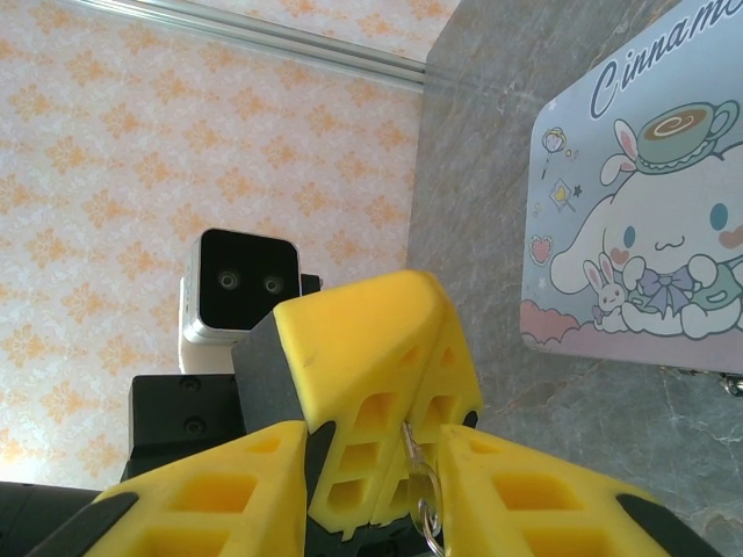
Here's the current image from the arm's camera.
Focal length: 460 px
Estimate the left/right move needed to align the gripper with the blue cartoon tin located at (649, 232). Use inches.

right 3.8in

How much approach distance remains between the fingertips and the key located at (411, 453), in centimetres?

0.9cm

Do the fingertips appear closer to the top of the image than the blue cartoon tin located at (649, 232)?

no

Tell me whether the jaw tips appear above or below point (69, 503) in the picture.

above

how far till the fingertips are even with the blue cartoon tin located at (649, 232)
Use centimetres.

8.3cm

